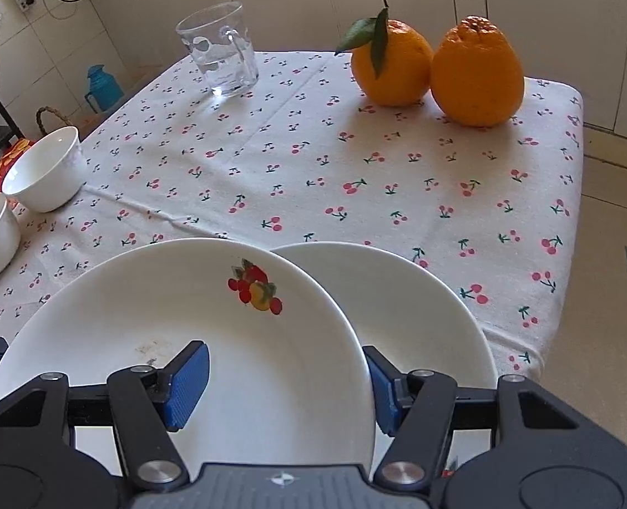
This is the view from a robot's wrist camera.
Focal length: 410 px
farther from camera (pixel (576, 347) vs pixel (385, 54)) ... pixel (576, 347)
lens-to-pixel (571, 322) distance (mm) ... 737
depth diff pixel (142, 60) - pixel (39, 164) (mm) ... 1274
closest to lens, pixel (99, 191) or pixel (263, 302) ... pixel (263, 302)
